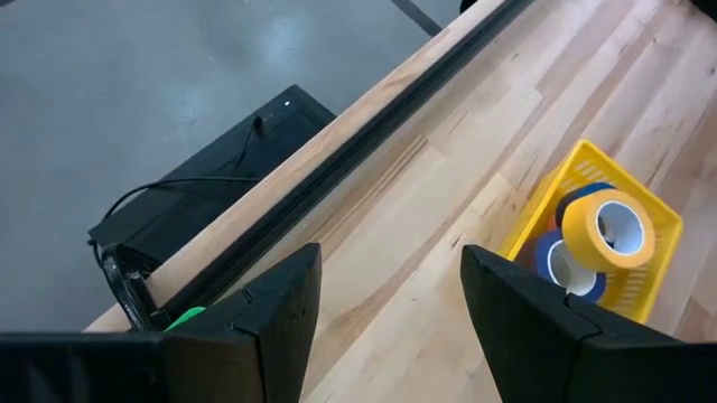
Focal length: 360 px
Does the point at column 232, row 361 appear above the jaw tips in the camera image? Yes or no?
No.
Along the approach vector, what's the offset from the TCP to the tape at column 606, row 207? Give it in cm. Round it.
The tape at column 606, row 207 is 16 cm ahead.
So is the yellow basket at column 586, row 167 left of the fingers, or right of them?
That's right.
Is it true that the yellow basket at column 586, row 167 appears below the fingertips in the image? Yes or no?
No.
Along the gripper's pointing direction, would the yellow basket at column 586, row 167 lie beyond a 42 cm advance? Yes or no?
no
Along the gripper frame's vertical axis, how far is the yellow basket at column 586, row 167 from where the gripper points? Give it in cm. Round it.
You'd move 2 cm down.
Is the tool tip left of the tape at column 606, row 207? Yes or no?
yes
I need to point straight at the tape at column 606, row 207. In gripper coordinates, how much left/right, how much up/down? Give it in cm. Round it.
Move 17 cm right and 4 cm down.
